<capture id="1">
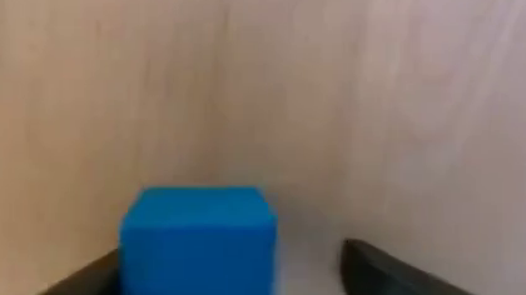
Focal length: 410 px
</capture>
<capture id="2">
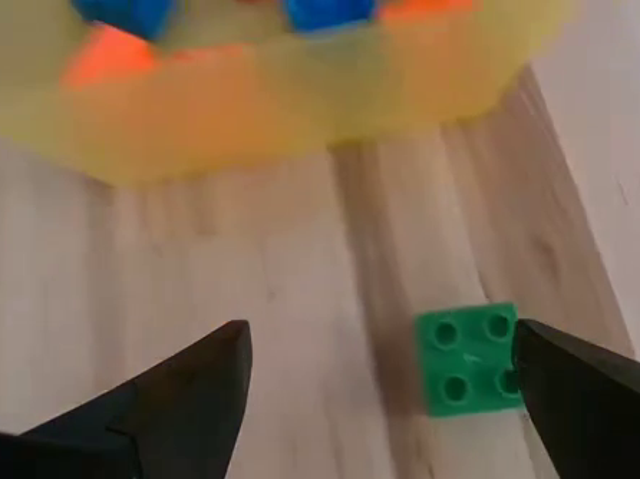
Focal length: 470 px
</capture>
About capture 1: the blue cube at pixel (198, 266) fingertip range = 3.5 centimeters
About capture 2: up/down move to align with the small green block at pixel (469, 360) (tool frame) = down by 2.4 centimeters
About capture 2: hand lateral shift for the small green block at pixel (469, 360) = right by 2.8 centimeters
